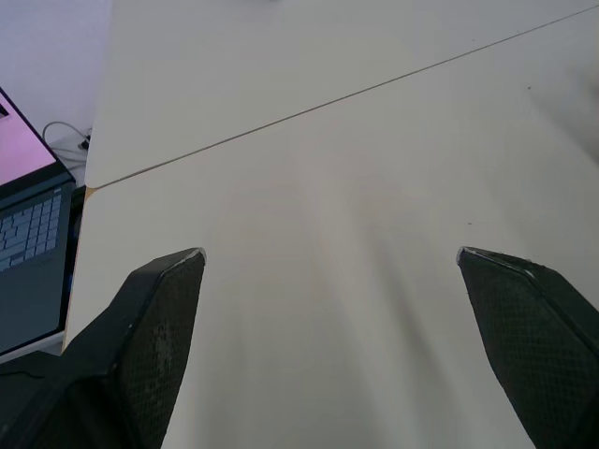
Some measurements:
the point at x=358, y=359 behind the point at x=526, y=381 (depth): 10 centimeters
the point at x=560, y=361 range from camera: 6 centimeters
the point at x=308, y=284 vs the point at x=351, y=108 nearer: the point at x=308, y=284
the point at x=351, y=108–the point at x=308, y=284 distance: 15 centimeters
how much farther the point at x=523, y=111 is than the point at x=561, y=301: 19 centimeters
